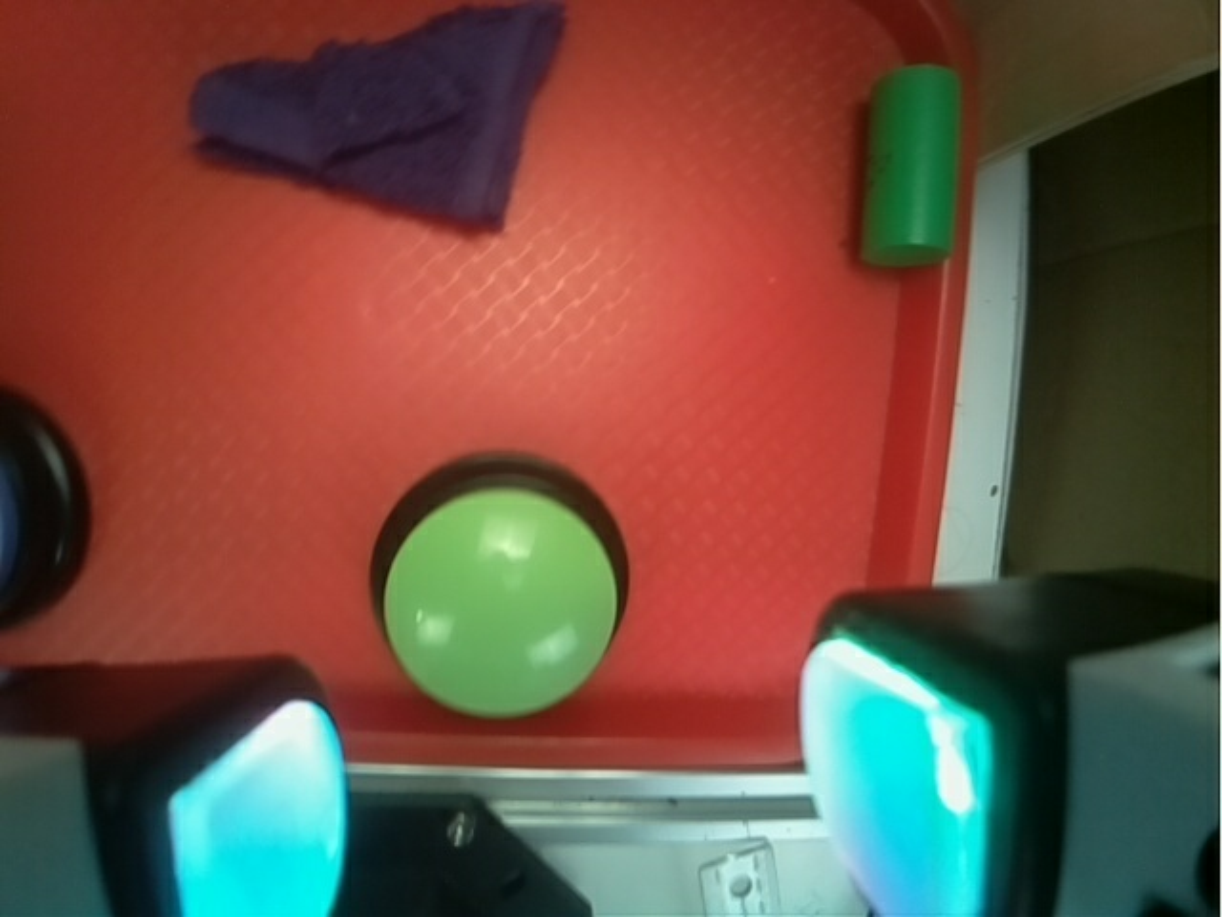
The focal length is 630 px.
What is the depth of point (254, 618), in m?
0.217
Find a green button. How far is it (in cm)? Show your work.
Position in the image: (503, 600)
Edge pixels: (419, 684), (583, 520)
Size in pixels = √((583 - 419)² + (684 - 520)²) = 232 px
Physical size ≈ 7.2 cm
Depth = focal length × physical size / size in pixels = 630 × 7.2 / 232 = 19.6 cm
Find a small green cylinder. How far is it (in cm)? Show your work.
Position in the image: (913, 100)
Edge pixels: (906, 265), (918, 65)
Size in pixels = √((918 - 906)² + (265 - 65)²) = 200 px
Physical size ≈ 7.0 cm
Depth = focal length × physical size / size in pixels = 630 × 7.0 / 200 = 22.1 cm
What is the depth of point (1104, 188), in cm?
22.2
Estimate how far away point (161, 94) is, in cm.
19.8
